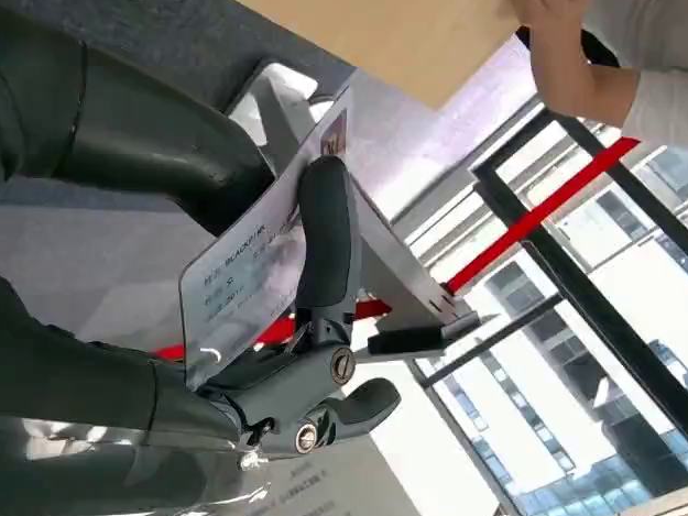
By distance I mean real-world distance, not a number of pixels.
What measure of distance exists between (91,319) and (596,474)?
3.501m

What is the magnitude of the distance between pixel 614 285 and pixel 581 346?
1.601ft

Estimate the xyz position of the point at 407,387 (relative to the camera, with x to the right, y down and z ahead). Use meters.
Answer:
(0.507, 1.053, 3.891)

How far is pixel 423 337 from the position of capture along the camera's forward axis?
1.241 metres

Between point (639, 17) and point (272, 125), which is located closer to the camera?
point (639, 17)

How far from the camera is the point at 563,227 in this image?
140.94 inches

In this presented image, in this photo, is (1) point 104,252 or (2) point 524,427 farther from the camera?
(2) point 524,427

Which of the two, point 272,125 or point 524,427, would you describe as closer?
point 272,125

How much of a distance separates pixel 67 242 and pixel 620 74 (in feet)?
5.585

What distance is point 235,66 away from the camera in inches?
56.24

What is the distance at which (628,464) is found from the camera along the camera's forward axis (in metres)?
3.391

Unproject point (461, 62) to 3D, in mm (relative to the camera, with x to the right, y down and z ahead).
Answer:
(159, -267, 664)

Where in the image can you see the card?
[250, 280]

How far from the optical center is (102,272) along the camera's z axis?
194.8 centimetres

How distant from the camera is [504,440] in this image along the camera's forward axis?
379.8cm

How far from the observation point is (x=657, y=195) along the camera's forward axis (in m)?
3.222

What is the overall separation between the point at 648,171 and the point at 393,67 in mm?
3314

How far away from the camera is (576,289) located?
3.303 m
